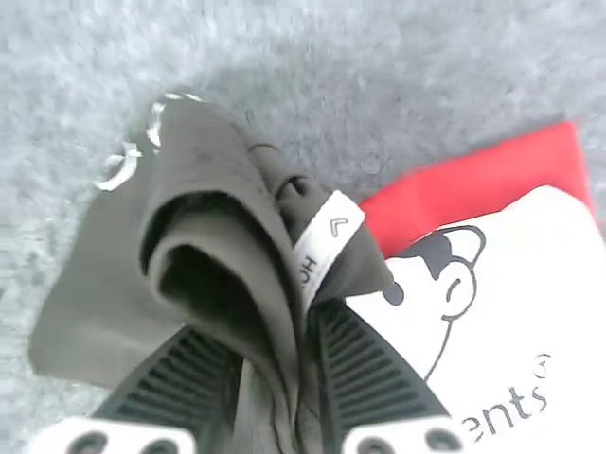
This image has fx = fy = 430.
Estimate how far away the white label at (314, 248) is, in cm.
12.0
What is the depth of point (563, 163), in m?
0.22
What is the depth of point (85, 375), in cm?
20.8
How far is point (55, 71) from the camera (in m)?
0.23
